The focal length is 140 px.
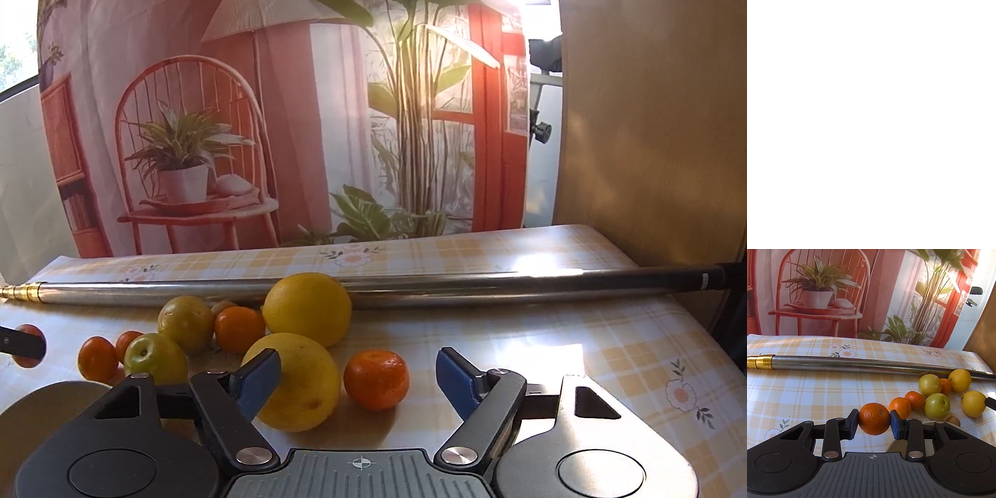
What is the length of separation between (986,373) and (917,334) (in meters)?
0.42

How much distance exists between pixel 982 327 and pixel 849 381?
0.65 m

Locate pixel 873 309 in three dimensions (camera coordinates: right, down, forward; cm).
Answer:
(1.0, -29.3, 61.0)

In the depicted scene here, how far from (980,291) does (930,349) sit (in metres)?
0.69

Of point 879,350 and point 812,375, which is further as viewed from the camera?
point 879,350

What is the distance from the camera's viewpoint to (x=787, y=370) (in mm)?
245

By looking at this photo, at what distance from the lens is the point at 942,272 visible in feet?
1.53

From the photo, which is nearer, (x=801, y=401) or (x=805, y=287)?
(x=801, y=401)

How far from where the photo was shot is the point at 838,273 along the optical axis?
0.47 meters

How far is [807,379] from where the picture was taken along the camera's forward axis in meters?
0.24

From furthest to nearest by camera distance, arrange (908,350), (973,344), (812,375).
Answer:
(973,344)
(908,350)
(812,375)

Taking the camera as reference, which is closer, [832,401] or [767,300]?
[832,401]

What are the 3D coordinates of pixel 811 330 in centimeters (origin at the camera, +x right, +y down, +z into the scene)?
(-29.3, -21.2, 63.4)

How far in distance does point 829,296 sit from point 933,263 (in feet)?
1.58

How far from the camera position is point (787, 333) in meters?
0.62

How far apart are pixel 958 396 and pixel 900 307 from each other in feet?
1.59

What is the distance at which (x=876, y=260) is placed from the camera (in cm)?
44.3

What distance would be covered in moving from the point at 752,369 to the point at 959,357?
1.996ft

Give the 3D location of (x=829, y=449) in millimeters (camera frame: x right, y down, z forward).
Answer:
(-21, 38, 63)

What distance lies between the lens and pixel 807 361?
24.4 cm

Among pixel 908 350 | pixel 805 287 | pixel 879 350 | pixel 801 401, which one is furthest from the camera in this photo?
pixel 805 287

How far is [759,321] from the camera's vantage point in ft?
1.74

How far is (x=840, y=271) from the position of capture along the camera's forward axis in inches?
18.20
